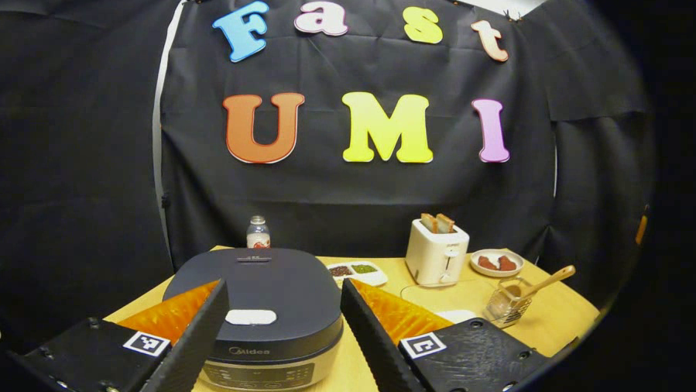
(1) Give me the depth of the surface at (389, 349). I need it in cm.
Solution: ~7.7 cm
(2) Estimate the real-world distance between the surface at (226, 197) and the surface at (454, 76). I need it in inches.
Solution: ~40.7 in
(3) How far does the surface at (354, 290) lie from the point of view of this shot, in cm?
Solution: ~13.7 cm
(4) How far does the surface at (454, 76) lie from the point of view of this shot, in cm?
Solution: ~81.9 cm
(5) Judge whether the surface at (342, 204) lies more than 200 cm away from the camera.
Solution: no
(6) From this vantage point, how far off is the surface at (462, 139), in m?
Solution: ~0.857 m
